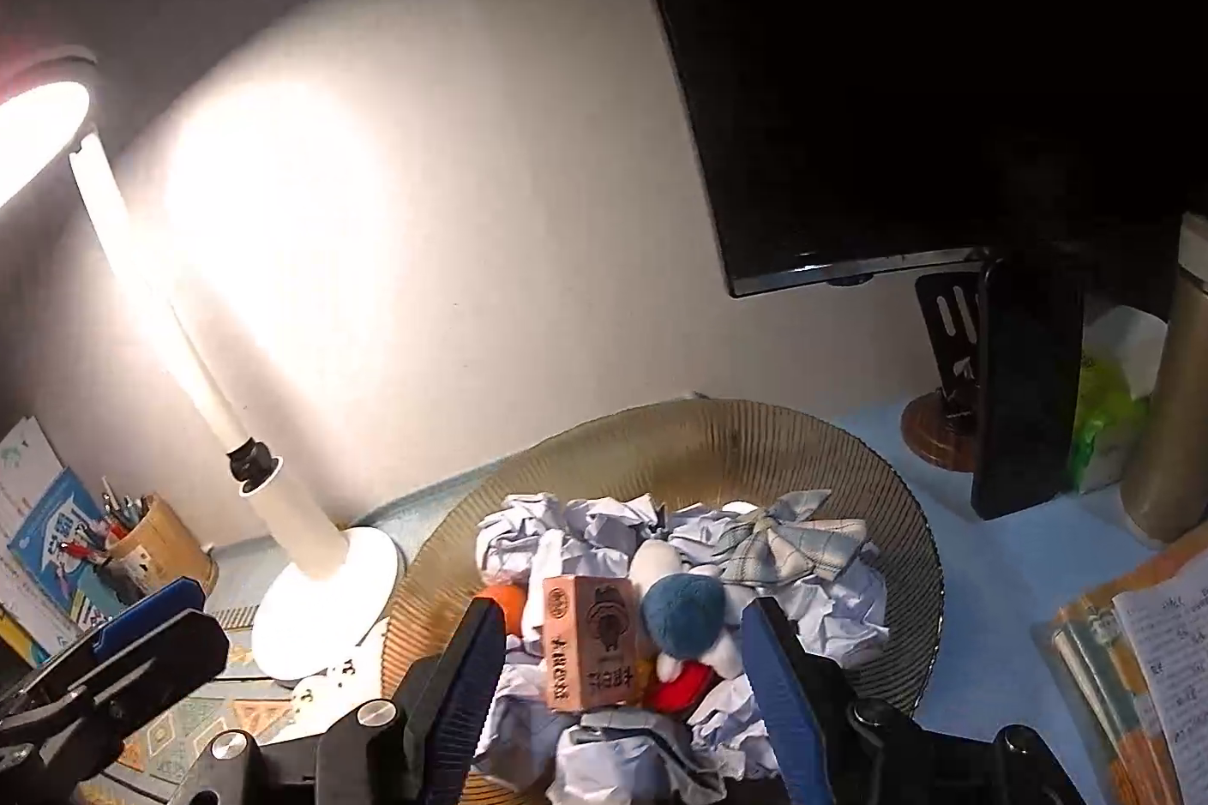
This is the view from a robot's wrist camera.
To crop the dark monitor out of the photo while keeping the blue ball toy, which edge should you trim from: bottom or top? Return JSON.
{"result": "top"}
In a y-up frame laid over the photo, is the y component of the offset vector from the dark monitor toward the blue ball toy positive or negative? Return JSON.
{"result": "negative"}
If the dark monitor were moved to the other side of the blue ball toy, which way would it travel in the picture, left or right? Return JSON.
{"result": "left"}
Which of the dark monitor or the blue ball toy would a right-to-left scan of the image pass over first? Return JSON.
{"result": "the dark monitor"}
